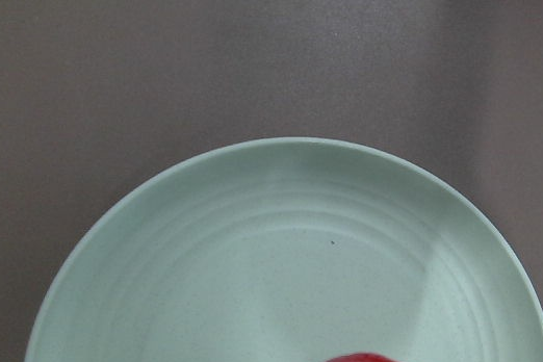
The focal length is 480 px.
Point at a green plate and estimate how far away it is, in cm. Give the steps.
Location: (267, 258)
Edge pixels: (42, 306), (539, 306)
Span in pixels = 539 − 42 = 497 px
Actual span ≈ 21.5 cm
Distance from the camera = focal length × actual span ÷ span in pixels = 480 × 21.5 ÷ 497 = 20.8 cm
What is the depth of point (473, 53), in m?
0.242
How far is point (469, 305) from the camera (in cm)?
23.3
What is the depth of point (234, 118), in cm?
23.1
